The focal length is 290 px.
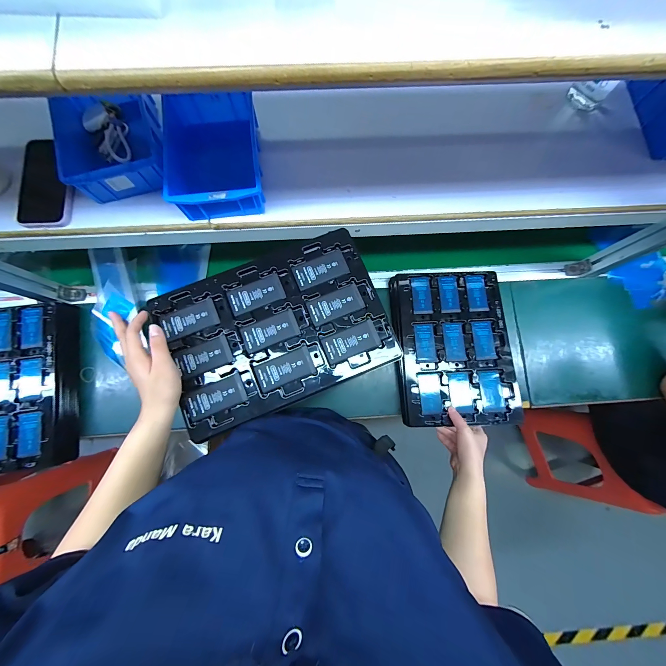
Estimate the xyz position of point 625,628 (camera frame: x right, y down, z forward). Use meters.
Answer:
(1.165, 1.177, 1.143)

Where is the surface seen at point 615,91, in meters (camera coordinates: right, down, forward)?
(0.513, -0.439, 0.523)

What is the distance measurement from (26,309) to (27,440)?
268mm

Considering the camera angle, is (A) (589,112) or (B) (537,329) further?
(B) (537,329)

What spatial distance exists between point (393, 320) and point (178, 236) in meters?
0.48

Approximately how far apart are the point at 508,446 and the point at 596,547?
560 mm

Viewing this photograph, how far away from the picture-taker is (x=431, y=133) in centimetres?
54.6

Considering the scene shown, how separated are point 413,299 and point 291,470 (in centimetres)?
48.0

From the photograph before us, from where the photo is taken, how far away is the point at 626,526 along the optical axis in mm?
1275

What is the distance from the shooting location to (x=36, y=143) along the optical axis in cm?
45.6

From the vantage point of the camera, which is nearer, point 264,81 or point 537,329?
point 264,81

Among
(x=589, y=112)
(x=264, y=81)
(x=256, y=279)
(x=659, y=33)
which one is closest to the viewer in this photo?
(x=264, y=81)

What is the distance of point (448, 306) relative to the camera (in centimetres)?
63.8

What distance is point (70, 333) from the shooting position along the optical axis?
0.62 metres

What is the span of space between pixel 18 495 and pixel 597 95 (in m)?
1.72

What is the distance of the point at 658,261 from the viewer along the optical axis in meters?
0.71

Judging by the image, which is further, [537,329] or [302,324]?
[537,329]

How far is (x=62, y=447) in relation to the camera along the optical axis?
1.964ft

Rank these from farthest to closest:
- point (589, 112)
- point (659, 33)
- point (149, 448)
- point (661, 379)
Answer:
point (661, 379), point (589, 112), point (149, 448), point (659, 33)

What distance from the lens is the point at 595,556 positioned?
129.6cm

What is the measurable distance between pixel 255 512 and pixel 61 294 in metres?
0.72

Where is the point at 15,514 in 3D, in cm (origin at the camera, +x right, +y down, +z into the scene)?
(-95.6, 54.9, 86.6)

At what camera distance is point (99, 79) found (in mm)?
193
